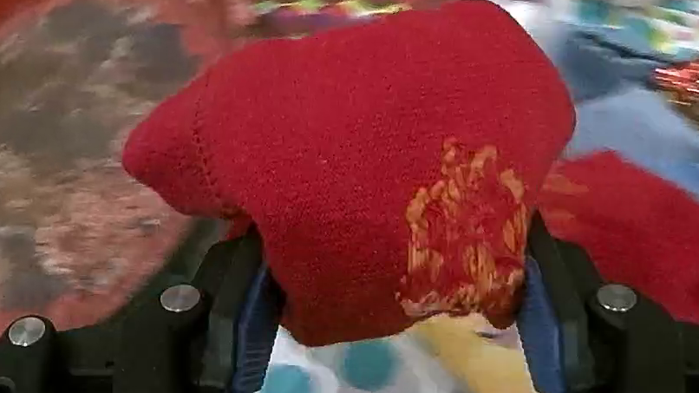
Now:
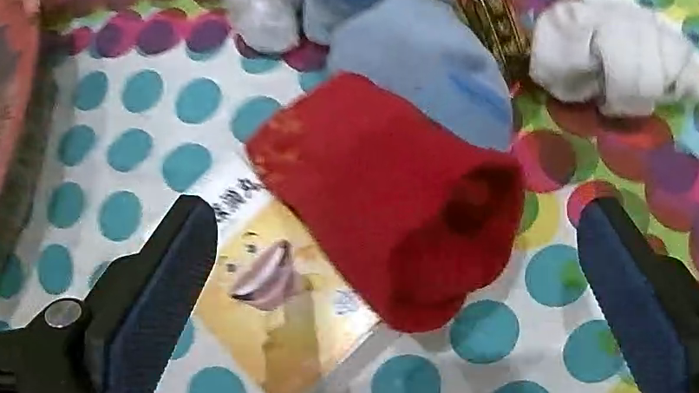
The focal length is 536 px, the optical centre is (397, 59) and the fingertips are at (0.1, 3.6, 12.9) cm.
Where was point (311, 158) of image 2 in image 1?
[593, 217]
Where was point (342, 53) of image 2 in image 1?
[586, 129]
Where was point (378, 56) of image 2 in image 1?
[625, 139]
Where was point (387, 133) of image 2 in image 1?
[667, 206]
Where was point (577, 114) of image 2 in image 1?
out of view
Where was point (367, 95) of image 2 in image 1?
[639, 172]
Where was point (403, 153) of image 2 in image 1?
[688, 221]
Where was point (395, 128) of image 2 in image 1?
[672, 203]
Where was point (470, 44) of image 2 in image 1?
out of view
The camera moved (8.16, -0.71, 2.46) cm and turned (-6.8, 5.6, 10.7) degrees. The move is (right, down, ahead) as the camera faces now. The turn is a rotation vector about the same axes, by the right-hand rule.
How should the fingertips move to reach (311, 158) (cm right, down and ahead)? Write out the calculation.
Same point in image 1: (593, 217)
Lens distortion: too large to triangulate
Depth ≈ 15.3 cm
Right of the camera = (x − centre x) × depth ÷ focal length = (311 − 397) × 15.3 ÷ 536 = -2.5 cm
Down from the camera = (y − centre y) × depth ÷ focal length = (158 − 59) × 15.3 ÷ 536 = 2.8 cm
Offset = (right, down, depth) − fingertips = (-2.5, 2.8, 15.3) − (0.1, 3.6, 12.9) = (-2.6, -0.8, 2.4) cm
Between the fingers? no
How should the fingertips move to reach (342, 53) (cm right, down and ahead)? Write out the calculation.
Same point in image 1: (586, 129)
Lens distortion: small
With the camera's turn undone = (586, 129) rotated by (6.8, -5.6, -10.7) degrees = (532, 34)
Disparity in x = 532 − 342 = 190 px
Pixels from centre = 532 − 397 = 135 px
Depth = (focal length × move right − pixels from centre × move ahead) ÷ disparity = (536 × 8.16 − 135 × 2.46) ÷ 190 = (4373.76 − 332.1) ÷ 190 = 4041.66 ÷ 190 = 21.3 cm
Right of the camera = (x − centre x) × depth ÷ focal length = (342 − 397) × 21.3 ÷ 536 = -2.2 cm
Down from the camera = (y − centre y) × depth ÷ focal length = (53 − 59) × 21.3 ÷ 536 = -0.2 cm
Offset = (right, down, depth) − fingertips = (-2.2, -0.2, 21.3) − (0.1, 3.6, 12.9) = (-2.3, -3.8, 8.4) cm
Between the fingers? no
